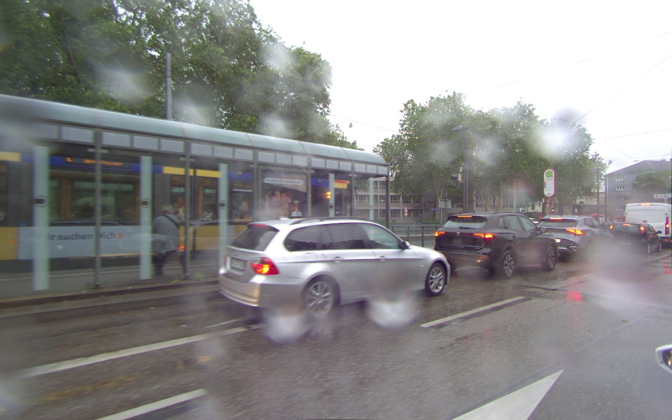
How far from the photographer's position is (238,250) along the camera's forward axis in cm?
478

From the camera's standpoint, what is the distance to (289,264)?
4.65m

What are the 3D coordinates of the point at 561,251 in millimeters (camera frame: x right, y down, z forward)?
(8111, 1348, 12513)

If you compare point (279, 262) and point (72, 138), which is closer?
point (279, 262)

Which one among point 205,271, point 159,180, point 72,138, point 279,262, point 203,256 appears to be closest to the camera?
point 279,262

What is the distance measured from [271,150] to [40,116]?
382 centimetres

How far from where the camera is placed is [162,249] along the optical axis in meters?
6.31

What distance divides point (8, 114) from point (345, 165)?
6.34 metres

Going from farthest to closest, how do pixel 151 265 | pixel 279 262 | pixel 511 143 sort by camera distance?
pixel 511 143 > pixel 151 265 > pixel 279 262

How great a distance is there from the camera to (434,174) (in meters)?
50.3

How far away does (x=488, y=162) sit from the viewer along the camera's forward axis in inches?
2086

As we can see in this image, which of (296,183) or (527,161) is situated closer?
(296,183)

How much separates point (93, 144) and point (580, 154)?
79.1 meters

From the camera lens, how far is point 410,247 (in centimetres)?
631

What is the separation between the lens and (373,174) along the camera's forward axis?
1037 centimetres

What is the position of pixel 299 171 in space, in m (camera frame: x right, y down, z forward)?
(-0.91, -0.91, 8.05)

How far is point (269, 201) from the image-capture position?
757 centimetres

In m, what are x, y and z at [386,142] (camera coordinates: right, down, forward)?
(7.53, -10.46, 53.79)

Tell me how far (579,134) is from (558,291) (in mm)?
64261

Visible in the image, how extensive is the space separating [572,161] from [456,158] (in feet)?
100

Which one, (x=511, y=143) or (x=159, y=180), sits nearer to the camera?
(x=159, y=180)

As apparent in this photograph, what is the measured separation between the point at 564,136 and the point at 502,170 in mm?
22060

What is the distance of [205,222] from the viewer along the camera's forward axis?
946 cm
